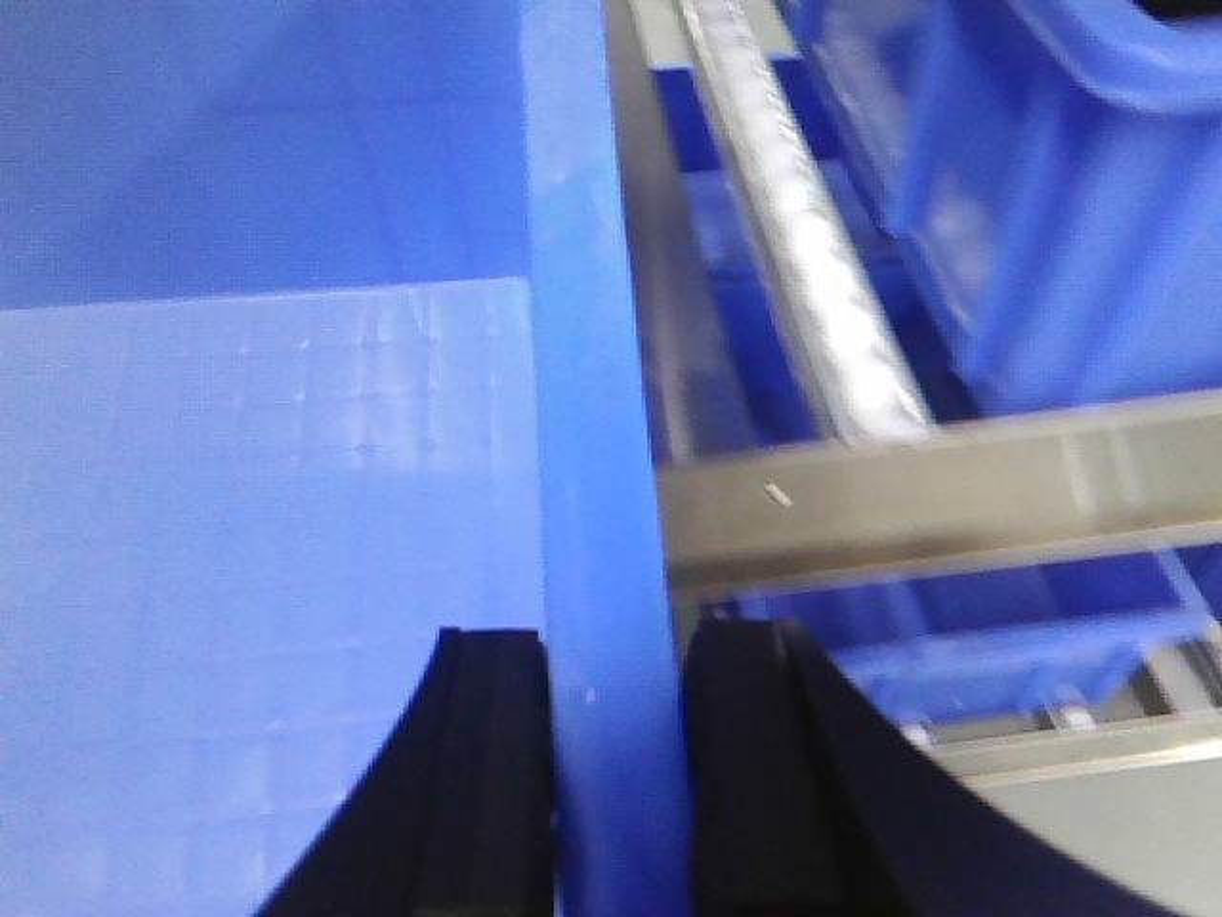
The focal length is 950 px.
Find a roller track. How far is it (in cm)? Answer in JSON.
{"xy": [802, 251], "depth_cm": 45.7}
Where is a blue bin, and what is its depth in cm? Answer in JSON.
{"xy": [251, 575], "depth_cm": 28.7}
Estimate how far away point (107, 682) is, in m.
0.274
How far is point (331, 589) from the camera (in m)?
0.284
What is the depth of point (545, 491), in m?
0.131
